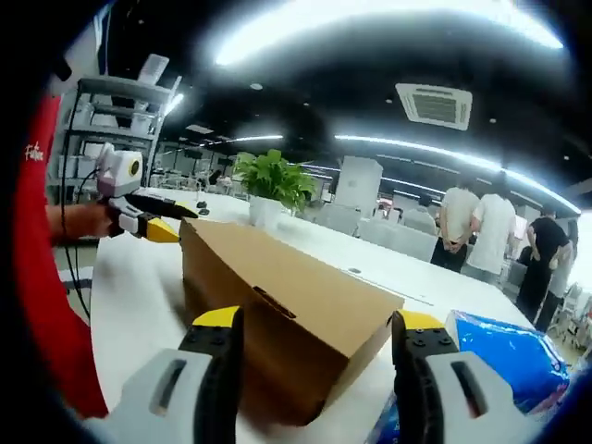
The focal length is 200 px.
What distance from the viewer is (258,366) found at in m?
0.12

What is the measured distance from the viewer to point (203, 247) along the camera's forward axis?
0.599ft

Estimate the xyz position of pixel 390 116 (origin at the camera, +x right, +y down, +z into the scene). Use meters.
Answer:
(1.295, -1.774, 2.620)

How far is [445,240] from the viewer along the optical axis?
5.105ft

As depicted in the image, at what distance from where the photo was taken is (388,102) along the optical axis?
7.468 ft

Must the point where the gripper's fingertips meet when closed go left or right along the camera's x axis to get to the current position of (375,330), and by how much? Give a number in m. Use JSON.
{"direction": "right", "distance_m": 0.026}

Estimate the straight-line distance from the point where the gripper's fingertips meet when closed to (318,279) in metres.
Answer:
0.04

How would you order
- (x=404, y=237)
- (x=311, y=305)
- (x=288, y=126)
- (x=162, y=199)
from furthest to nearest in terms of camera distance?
(x=288, y=126) > (x=404, y=237) > (x=162, y=199) > (x=311, y=305)

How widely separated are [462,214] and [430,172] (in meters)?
3.56

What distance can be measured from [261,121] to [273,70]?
6.831ft

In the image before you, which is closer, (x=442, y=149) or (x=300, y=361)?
(x=300, y=361)

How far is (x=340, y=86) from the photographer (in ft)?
7.32

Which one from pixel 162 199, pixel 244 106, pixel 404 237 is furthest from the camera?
pixel 244 106

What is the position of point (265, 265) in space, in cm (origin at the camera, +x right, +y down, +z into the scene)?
(-4.1, 3.7, 17.3)

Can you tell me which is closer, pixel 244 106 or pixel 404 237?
pixel 404 237

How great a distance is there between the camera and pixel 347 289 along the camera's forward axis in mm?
158

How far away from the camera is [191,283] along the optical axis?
0.23 m

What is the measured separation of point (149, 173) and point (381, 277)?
210.5 centimetres

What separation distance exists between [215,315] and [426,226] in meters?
2.69

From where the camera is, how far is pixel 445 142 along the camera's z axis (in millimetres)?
2671

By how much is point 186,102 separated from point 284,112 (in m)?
2.33

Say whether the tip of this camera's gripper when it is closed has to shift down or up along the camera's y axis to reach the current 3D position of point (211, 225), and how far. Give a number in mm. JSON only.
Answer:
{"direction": "up", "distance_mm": 55}

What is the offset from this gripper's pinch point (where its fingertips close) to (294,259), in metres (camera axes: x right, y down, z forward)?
(-0.030, -0.016, 0.090)

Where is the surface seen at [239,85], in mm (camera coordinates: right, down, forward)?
(-1242, -2407, 2551)

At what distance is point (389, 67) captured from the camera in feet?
5.00

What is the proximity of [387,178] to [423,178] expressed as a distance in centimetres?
104.5

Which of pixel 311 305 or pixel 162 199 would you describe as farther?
pixel 162 199
